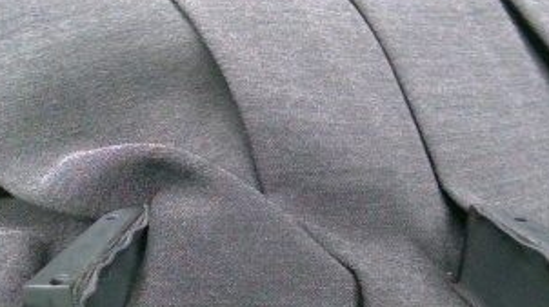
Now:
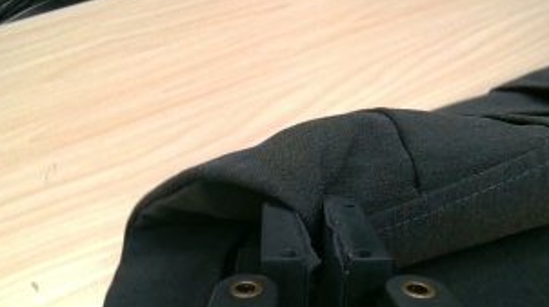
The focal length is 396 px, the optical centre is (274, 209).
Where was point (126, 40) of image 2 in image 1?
out of view
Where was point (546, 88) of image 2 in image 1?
out of view
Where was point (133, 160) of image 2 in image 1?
out of view
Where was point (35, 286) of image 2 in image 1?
out of view
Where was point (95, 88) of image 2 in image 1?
out of view
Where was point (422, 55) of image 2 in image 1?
out of view
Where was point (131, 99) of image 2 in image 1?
out of view
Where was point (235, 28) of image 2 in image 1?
out of view
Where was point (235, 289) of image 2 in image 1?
on the gripper
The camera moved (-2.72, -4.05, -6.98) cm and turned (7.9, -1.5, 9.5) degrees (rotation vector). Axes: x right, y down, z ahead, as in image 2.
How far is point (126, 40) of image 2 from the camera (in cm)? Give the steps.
Match in image 1: out of view, so can't triangulate
Depth ≈ 34.4 cm
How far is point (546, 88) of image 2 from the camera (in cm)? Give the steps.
Match in image 1: out of view, so can't triangulate
Depth ≈ 25.4 cm
